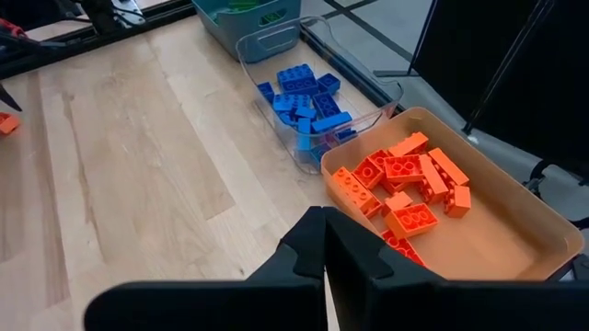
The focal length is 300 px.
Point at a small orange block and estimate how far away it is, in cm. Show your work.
Location: (456, 200)
Opposite edges: (457, 186), (457, 217)
Span in the image = 217 − 186 = 31 px
Actual span ≈ 4.1 cm
Distance from the camera = focal length × actual span ÷ span in the image = 300 × 4.1 ÷ 31 = 39.7 cm
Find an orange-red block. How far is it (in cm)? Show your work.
Location: (411, 221)
Opposite edges: (407, 206), (415, 234)
Span in the image = √((415 − 407)² + (234 − 206)²) = 29 px
Actual span ≈ 3.8 cm
Distance from the camera = focal length × actual span ÷ span in the image = 300 × 3.8 ÷ 29 = 39.3 cm
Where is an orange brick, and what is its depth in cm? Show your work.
Location: (403, 171)
Opposite edges: (386, 169), (421, 167)
Span in the image = √((421 − 386)² + (169 − 167)²) = 35 px
Actual span ≈ 4.9 cm
Distance from the camera = focal length × actual span ÷ span in the image = 300 × 4.9 ÷ 35 = 42.0 cm
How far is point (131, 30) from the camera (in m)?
0.701
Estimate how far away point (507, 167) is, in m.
1.419
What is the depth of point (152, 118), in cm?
54.7
